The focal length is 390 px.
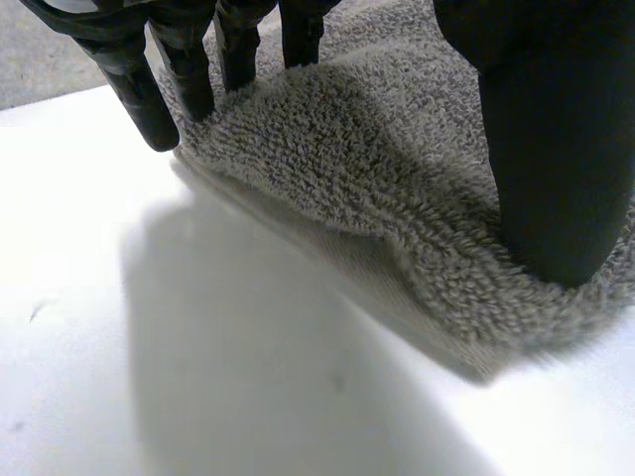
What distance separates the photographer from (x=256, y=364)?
26.1cm

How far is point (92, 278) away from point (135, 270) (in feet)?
0.106

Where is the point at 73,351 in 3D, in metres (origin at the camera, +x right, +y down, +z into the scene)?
(-0.169, 0.076, 0.266)

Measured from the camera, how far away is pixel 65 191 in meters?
0.345

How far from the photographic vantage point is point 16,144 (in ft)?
1.318

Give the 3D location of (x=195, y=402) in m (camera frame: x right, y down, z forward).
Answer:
(-0.079, 0.104, 0.249)

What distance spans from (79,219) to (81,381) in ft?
0.454

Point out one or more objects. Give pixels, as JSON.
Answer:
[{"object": "towel", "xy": [377, 168]}]

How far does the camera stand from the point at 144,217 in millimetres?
325

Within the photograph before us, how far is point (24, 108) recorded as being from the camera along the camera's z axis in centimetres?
49.4

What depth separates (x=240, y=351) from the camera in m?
0.265

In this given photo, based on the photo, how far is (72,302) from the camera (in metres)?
0.285

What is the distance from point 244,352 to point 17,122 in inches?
16.47

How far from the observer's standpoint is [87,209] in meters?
0.332

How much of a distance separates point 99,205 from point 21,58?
1.058ft
